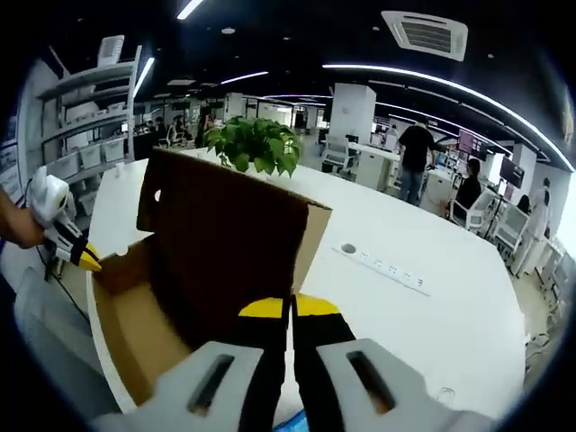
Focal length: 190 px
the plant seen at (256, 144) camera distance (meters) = 0.6
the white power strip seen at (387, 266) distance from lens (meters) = 0.4
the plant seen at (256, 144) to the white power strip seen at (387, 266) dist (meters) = 0.5
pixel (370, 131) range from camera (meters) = 5.0
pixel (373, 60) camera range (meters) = 2.7
